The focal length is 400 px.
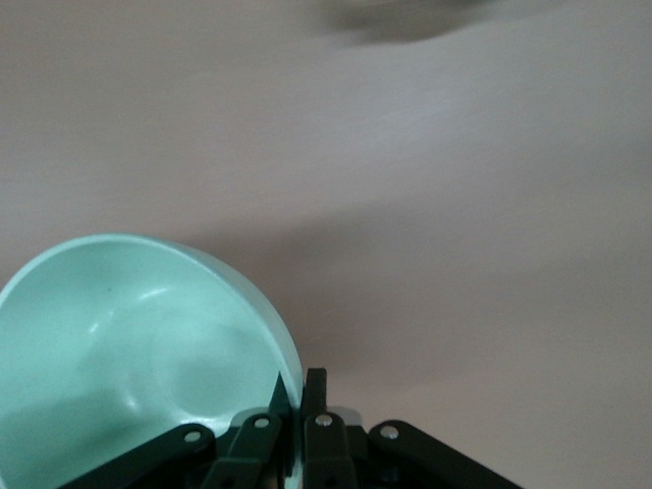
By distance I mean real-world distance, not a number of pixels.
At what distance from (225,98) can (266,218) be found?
0.081 meters

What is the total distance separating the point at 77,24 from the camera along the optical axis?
0.804 feet

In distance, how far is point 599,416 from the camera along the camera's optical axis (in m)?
0.288

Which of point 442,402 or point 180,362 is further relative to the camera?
point 442,402

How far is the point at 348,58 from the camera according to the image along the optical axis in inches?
9.86

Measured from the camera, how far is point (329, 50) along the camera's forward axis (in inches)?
9.81

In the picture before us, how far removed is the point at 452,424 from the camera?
0.288 m

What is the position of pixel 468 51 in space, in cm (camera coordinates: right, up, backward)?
(8.9, 12.5, -25.1)

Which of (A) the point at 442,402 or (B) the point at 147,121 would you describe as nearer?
(B) the point at 147,121

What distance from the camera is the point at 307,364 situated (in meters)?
0.278

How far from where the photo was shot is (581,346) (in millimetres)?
280

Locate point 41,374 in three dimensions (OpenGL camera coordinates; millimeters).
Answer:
(-120, -54, -163)

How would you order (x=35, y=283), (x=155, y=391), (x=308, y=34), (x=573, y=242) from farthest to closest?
(x=573, y=242) > (x=308, y=34) > (x=155, y=391) > (x=35, y=283)

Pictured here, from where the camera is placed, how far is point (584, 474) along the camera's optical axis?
0.295 meters

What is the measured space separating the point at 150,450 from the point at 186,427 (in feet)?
0.035

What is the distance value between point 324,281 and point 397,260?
0.052 metres

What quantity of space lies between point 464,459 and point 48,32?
31.8 cm

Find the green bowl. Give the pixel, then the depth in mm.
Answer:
(122, 346), 187 mm
